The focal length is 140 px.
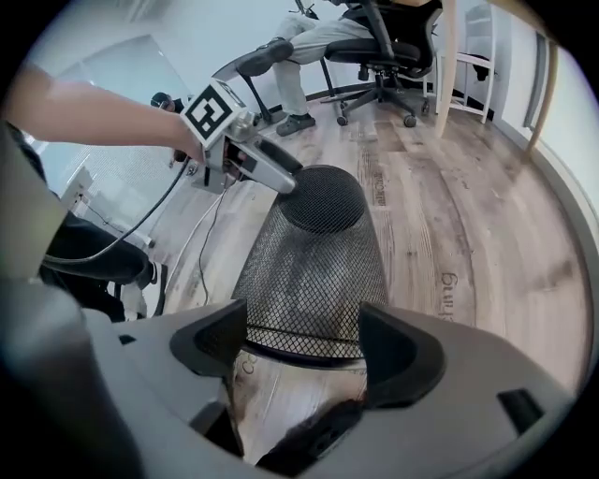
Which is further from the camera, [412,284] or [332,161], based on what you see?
[332,161]

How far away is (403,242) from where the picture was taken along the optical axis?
297 mm

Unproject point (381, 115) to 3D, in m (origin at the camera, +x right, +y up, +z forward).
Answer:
(0.529, 0.793, 0.684)

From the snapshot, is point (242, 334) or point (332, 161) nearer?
point (242, 334)

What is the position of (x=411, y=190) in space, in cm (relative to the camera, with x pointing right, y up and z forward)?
(33.7, 14.0, 35.6)

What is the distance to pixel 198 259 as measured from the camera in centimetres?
53.3

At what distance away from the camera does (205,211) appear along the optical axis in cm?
73.3

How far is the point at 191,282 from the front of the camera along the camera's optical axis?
0.483 metres

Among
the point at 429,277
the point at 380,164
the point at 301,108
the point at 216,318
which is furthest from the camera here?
the point at 301,108

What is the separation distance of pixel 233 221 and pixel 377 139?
760 millimetres

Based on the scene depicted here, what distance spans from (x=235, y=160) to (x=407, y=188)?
0.465 meters

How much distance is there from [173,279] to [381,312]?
83.5 cm

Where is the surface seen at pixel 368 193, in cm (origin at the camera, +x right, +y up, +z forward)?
(21.0, 13.5, 40.6)

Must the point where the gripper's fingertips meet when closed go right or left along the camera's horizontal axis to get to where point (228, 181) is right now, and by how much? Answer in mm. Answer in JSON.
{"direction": "left", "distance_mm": 112}

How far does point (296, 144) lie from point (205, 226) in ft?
2.283

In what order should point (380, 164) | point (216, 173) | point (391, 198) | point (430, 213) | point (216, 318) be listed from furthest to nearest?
point (380, 164)
point (391, 198)
point (430, 213)
point (216, 173)
point (216, 318)

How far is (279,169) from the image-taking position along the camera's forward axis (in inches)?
7.13

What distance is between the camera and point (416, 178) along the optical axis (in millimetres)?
371

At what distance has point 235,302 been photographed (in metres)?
0.074

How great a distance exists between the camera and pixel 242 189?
0.690m

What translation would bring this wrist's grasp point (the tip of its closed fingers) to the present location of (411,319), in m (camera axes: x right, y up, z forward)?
(0.057, 0.015, -0.058)

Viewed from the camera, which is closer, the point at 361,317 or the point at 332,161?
the point at 361,317

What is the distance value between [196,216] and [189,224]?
6.4 cm

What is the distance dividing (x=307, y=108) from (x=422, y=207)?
3.248 ft

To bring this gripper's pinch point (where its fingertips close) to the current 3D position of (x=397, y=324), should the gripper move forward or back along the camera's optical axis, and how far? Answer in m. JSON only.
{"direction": "back", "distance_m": 0.057}

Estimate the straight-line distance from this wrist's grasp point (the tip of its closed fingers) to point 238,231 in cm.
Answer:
48.7

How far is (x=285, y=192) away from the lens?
7.49 inches
